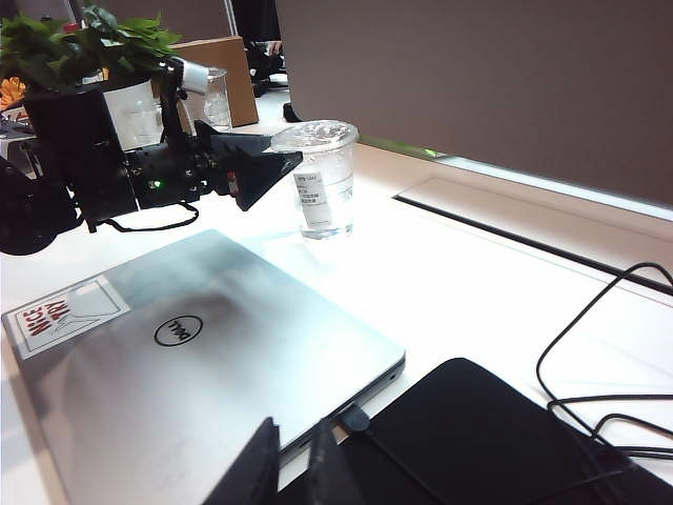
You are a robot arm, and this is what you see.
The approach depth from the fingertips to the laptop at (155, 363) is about 211 millimeters.
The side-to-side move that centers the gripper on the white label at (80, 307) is 247 millimeters left.
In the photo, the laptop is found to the left of the gripper.
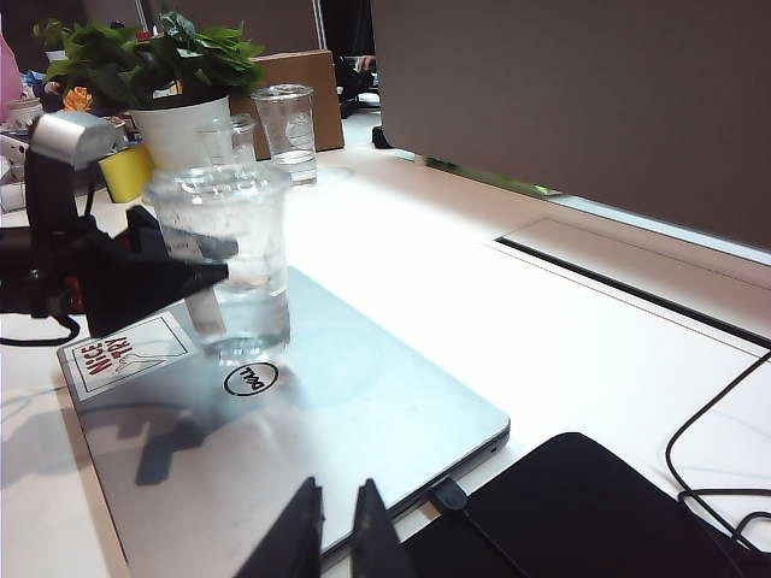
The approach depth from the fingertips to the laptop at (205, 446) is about 187 millimeters.
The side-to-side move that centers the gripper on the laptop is 117 millimeters left.
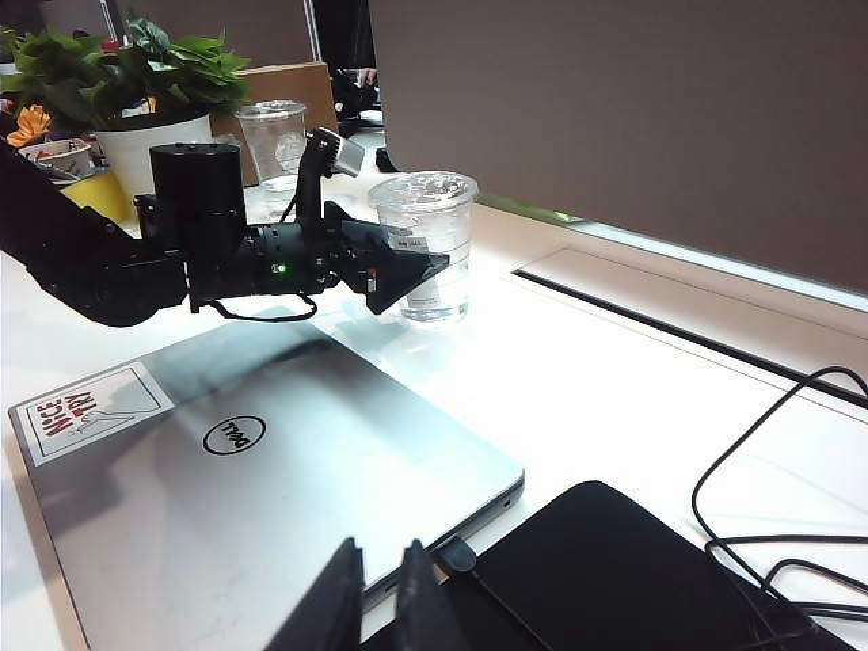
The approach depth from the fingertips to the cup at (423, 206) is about 415 millimeters.
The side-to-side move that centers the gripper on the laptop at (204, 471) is 143 millimeters left.
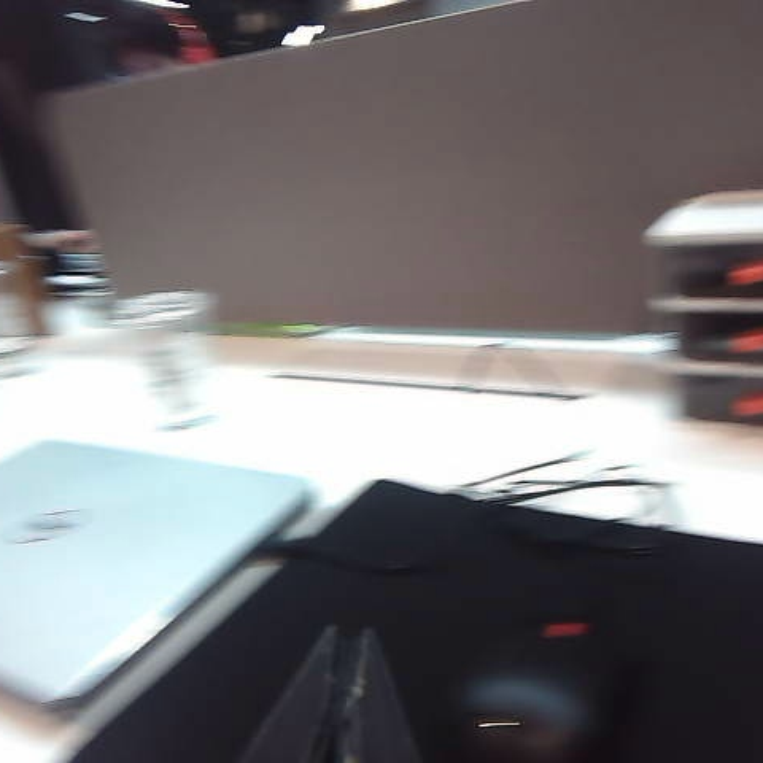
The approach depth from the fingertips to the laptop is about 286 millimeters.
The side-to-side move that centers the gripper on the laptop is 218 millimeters left.
